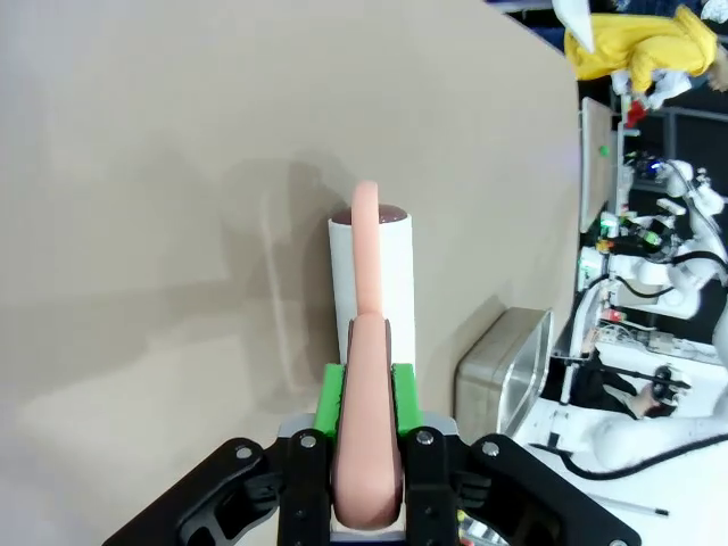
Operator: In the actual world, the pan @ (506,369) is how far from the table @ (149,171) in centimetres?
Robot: approximately 33cm
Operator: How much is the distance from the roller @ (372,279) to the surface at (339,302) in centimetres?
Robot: approximately 5cm
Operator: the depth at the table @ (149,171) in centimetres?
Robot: approximately 14cm
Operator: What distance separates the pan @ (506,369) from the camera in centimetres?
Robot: approximately 36cm
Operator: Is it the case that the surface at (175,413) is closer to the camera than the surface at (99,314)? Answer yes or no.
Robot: no
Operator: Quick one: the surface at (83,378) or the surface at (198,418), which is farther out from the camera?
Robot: the surface at (198,418)
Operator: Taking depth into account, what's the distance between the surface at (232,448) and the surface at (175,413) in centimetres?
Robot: approximately 8cm
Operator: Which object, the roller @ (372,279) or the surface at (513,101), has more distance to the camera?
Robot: the surface at (513,101)
